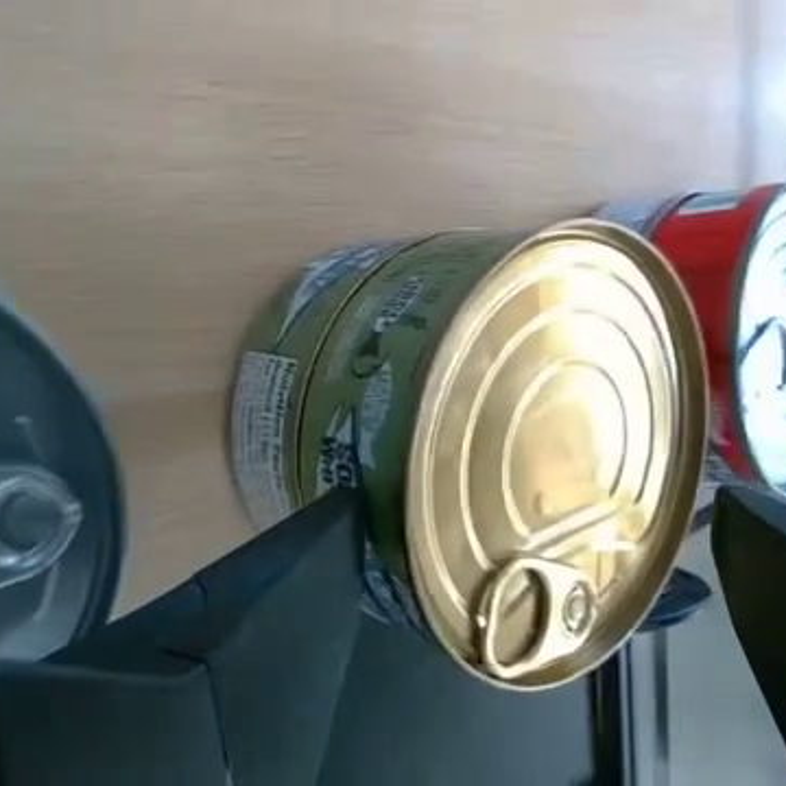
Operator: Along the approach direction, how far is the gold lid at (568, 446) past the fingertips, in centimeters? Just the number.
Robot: 2.5
